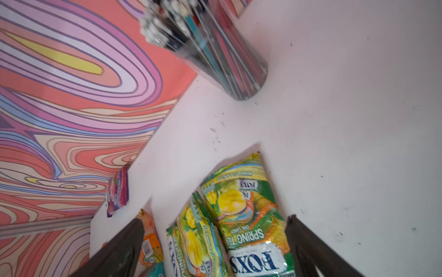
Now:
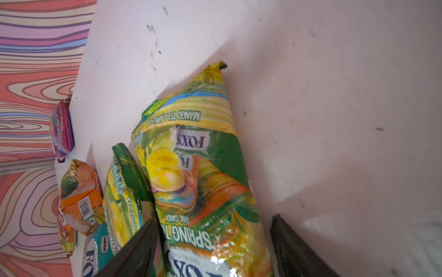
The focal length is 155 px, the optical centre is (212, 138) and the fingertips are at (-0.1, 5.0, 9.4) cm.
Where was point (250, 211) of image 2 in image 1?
[279, 215]
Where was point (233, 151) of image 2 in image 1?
[268, 188]
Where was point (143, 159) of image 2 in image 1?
[215, 198]
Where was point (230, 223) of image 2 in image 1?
[271, 221]
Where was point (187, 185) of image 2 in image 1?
[247, 206]
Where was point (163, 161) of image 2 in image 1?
[232, 197]
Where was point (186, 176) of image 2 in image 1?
[247, 202]
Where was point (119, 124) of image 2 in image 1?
[181, 181]
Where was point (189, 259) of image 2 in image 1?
[249, 251]
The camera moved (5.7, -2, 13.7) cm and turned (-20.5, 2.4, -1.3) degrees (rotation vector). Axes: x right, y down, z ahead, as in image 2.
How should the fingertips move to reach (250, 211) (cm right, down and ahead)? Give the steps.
Same point in image 1: (279, 215)
Lens distortion: small, but non-square pixels can throw off triangulation
Depth by eye ≈ 9.0 cm
Right of the camera ≈ 2.2 cm
Down from the camera ≈ 4.0 cm
Offset = (right, down, depth) - fingertips = (2.2, 4.0, 9.0) - (-0.1, 5.0, 9.4) = (2.3, -1.0, -0.4) cm
Between the fingers? maybe
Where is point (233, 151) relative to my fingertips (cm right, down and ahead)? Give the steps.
Same point in image 1: (268, 188)
Lens distortion: small, but non-square pixels can throw off triangulation
Depth by eye ≈ 9.3 cm
Right of the camera = (x - centre x) * depth / focal length = (233 - 212) * 9.3 / 155 = 1.3 cm
Down from the camera = (y - centre y) * depth / focal length = (151 - 138) * 9.3 / 155 = 0.8 cm
Offset = (right, down, depth) - fingertips = (1.3, 0.8, 9.3) - (-0.1, 5.0, 9.4) = (1.4, -4.2, -0.1) cm
Between the fingers? no
